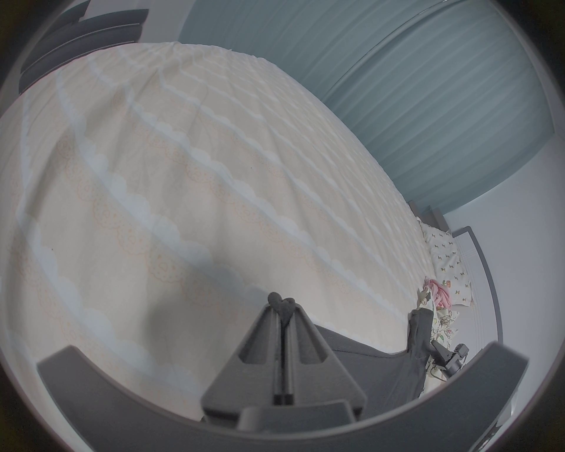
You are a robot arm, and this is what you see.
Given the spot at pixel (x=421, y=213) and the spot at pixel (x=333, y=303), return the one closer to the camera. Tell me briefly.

That would be the spot at pixel (x=333, y=303).

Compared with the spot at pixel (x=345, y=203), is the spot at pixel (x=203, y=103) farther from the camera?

No.

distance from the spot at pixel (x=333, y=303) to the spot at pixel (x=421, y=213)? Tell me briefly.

It comes to 188.2 cm.

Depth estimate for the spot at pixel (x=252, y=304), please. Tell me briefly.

The depth is 10.5 cm.

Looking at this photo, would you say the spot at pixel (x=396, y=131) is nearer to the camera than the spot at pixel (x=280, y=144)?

No.

